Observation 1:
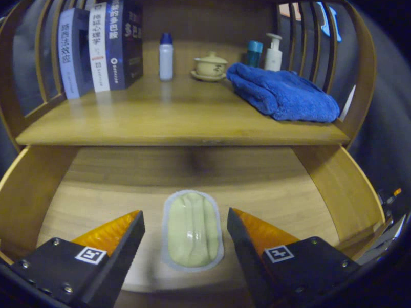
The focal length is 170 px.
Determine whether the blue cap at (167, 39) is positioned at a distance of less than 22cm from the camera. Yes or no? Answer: No.
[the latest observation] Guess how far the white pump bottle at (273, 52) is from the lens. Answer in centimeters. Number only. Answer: 33.9
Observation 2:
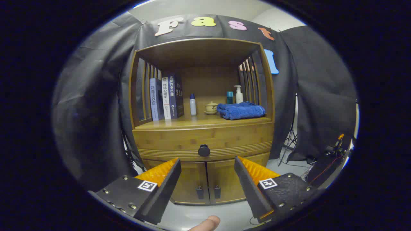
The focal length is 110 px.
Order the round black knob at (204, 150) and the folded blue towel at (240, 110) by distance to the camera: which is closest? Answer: round black knob
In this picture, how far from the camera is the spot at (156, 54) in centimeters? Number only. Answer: 35.7
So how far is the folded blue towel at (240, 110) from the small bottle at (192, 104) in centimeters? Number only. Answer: 28.9
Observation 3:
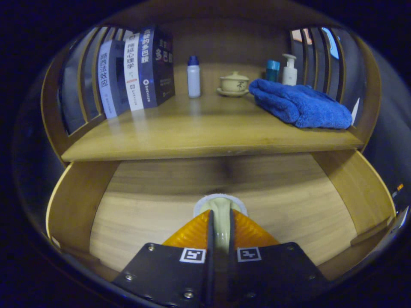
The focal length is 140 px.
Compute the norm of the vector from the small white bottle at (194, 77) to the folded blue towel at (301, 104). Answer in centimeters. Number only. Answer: 25.8
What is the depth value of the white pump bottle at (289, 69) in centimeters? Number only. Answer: 28.2
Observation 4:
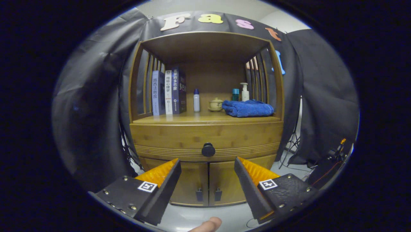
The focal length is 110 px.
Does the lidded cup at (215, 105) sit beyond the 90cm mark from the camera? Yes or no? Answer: No.
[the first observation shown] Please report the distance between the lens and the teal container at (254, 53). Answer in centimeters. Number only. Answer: 34.1
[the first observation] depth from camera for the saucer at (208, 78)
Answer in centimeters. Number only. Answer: 35.1
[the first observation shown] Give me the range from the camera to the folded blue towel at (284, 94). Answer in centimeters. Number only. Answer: 19.8
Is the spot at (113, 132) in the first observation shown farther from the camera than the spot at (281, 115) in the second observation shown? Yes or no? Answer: No.
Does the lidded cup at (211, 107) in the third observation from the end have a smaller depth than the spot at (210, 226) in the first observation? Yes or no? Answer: No.
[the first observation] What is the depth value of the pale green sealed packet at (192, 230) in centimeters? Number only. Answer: 17.9
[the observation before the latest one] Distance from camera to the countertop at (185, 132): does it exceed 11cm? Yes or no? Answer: Yes.
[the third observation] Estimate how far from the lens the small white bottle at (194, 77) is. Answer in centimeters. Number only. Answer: 29.5
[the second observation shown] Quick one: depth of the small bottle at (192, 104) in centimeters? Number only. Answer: 57.7
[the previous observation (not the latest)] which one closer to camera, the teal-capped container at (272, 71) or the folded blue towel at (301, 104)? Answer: folded blue towel
